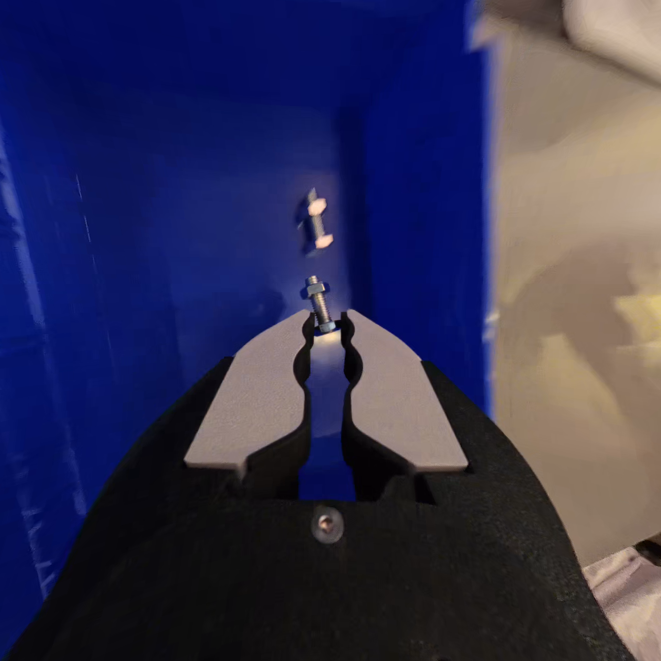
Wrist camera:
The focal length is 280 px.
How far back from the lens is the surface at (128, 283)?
173 mm.
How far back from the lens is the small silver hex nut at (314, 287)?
137 mm.
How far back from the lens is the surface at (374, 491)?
177 mm.
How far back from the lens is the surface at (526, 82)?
249 mm.
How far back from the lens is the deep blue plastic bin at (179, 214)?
177 mm.
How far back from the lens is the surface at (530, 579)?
44 mm.
